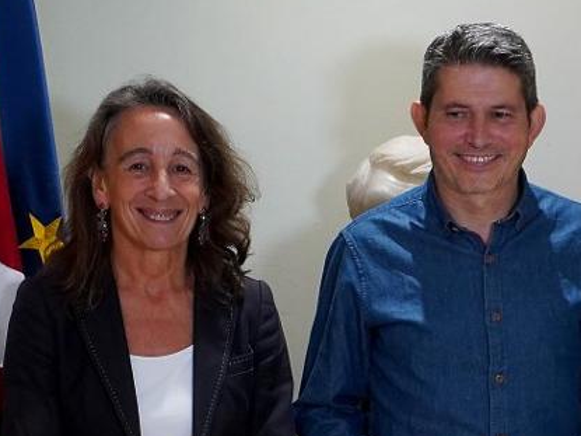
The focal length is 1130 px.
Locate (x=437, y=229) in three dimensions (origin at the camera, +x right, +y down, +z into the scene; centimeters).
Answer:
(25, 2, 187)

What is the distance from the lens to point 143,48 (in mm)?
2655

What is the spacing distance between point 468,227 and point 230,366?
0.46m

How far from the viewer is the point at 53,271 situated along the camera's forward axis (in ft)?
5.91

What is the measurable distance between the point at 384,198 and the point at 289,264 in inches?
20.8

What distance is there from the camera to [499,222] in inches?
73.2

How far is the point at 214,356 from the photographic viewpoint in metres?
1.74

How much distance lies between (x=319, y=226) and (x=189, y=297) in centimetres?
87

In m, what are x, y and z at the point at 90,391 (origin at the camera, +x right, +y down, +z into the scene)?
(-0.30, 0.26, 1.71)

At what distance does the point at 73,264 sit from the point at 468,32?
0.73 metres

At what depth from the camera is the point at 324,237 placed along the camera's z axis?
8.74 feet

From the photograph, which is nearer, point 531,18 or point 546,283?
point 546,283

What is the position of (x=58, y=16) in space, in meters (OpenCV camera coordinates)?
(-0.52, -0.45, 2.66)

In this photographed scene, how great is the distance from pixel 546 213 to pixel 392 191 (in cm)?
38

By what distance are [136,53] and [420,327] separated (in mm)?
1141

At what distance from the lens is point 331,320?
188 centimetres

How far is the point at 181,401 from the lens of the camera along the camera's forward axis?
5.66ft

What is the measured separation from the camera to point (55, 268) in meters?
1.81

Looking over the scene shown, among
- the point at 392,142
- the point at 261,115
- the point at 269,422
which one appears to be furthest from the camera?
the point at 261,115

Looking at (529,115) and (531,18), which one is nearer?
(529,115)

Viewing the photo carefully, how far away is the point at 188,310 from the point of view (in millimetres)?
1812

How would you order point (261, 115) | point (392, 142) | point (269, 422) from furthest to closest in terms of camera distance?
point (261, 115)
point (392, 142)
point (269, 422)
